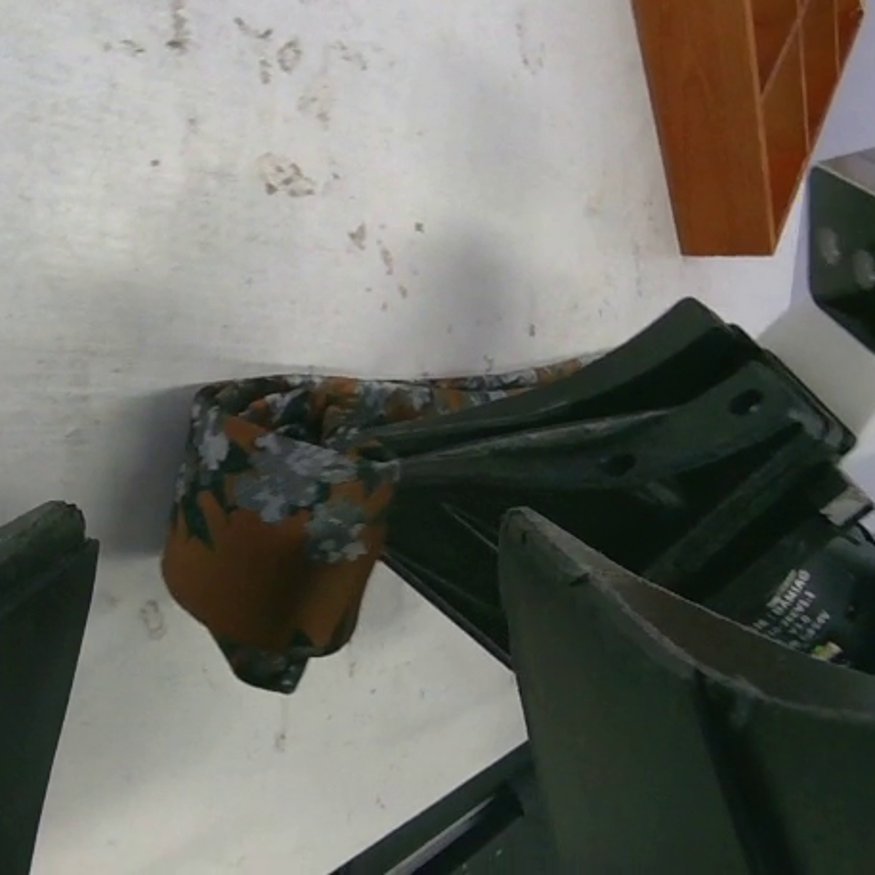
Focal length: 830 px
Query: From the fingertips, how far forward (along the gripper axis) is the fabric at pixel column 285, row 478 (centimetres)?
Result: 1.3 cm
